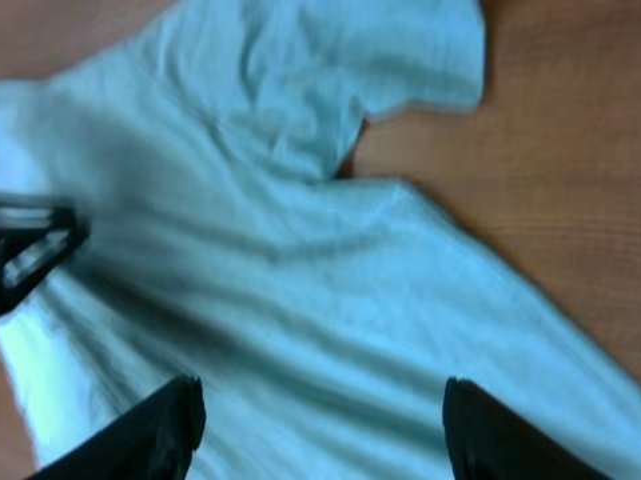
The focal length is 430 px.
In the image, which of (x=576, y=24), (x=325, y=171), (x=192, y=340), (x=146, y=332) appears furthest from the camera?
(x=146, y=332)

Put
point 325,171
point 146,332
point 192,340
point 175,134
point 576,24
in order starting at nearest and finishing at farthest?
point 576,24 < point 325,171 < point 175,134 < point 192,340 < point 146,332

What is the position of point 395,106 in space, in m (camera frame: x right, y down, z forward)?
(0.036, -0.063, 0.204)

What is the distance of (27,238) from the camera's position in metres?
0.27

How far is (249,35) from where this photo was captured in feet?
0.75

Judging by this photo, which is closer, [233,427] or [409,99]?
[409,99]

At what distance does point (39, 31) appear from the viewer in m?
0.30

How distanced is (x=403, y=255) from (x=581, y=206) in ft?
0.27

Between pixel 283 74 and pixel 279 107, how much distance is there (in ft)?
0.06

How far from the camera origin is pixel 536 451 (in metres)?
0.06

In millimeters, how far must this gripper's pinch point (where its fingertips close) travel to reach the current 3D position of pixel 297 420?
208

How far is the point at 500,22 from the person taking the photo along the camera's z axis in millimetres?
176

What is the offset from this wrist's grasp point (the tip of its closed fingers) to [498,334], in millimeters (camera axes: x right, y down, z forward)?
(86, 11, 114)

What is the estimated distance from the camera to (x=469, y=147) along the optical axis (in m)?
0.19

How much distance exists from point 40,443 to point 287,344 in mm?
376

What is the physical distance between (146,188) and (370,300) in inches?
6.74

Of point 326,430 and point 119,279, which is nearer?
point 326,430

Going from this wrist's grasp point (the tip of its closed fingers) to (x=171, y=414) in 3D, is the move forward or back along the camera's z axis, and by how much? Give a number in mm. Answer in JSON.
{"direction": "back", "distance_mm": 17}

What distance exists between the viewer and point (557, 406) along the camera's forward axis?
0.670 feet

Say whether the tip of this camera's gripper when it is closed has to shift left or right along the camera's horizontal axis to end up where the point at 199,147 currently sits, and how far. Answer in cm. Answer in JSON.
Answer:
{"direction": "left", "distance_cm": 7.4}

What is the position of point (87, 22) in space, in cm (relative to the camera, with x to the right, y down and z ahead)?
(-15.3, -14.3, 28.2)

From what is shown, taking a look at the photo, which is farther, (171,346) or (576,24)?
(171,346)

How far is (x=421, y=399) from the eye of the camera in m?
0.24

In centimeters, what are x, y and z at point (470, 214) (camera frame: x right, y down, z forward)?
(7.0, -1.2, 20.1)

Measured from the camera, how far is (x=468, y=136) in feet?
0.63

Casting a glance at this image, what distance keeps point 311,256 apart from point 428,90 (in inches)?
4.23

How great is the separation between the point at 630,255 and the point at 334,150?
0.14m
